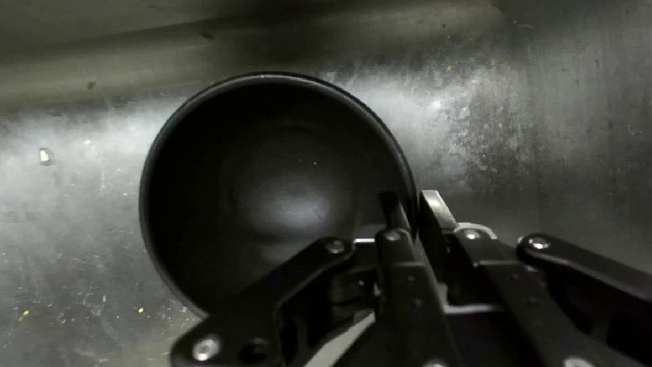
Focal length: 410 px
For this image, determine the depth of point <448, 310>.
9.9 centimetres from the camera.
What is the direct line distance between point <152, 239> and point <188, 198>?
Best guess: 2.7 centimetres.
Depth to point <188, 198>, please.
Roughly 20.7 centimetres.
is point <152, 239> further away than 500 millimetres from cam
nope
